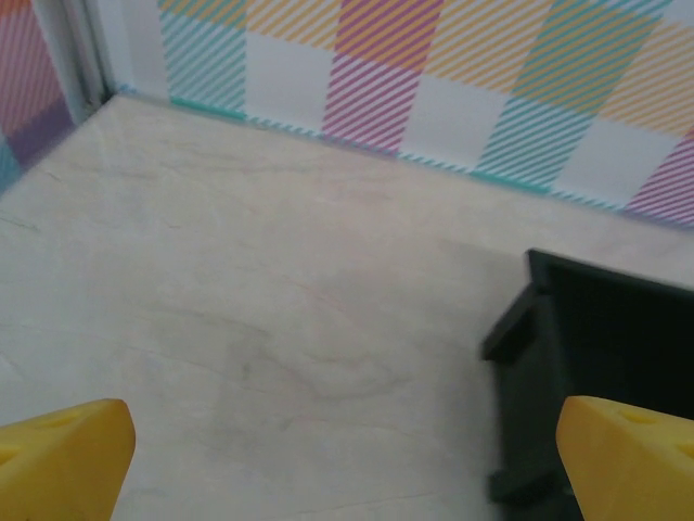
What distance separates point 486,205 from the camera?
0.42m

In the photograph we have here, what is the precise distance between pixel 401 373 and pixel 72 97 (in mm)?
433

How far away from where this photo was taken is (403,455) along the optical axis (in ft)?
0.81

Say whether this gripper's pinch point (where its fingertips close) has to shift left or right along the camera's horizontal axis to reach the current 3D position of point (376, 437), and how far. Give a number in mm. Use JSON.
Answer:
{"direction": "right", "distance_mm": 20}

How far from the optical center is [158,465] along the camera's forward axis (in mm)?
222

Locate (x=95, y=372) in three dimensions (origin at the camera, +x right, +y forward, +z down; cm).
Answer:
(-14.4, 24.9, 6.5)

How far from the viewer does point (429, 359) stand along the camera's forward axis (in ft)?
0.95

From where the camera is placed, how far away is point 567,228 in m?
0.41

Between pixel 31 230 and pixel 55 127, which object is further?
pixel 55 127

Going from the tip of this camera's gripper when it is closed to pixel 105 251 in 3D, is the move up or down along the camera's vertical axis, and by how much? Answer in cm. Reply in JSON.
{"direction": "up", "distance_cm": 4.3}

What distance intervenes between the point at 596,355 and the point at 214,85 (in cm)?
43.0

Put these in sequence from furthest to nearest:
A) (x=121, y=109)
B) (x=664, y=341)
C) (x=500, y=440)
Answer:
(x=121, y=109) → (x=664, y=341) → (x=500, y=440)

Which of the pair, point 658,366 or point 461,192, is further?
point 461,192

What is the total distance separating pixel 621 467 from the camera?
0.07 meters

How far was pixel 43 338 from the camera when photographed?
0.843 ft

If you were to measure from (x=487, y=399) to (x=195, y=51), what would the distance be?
0.41 metres

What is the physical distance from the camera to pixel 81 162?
0.36 metres

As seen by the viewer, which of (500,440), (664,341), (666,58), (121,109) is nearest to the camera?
(500,440)

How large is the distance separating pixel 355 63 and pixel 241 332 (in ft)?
0.92

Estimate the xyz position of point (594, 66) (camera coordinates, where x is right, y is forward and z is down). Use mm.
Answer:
(226, 375, -174)

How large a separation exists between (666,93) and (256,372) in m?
0.43

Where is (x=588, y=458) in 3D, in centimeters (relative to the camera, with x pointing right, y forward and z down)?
(4.9, 8.3, 3.9)

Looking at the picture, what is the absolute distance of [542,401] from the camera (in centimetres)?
21.7

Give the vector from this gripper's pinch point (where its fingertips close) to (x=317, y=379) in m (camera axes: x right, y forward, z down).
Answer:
(-0.016, 0.175, 0.039)

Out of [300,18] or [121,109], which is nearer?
[300,18]

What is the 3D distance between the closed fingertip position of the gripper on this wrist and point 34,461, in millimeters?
56

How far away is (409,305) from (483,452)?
10.9 cm
